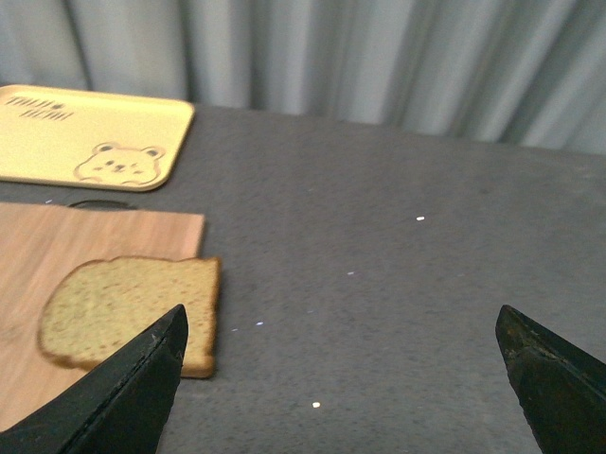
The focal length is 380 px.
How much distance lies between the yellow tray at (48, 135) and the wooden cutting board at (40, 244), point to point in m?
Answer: 0.230
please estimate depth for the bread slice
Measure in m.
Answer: 0.328
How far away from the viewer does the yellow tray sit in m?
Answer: 0.536
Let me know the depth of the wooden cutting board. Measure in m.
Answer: 0.389
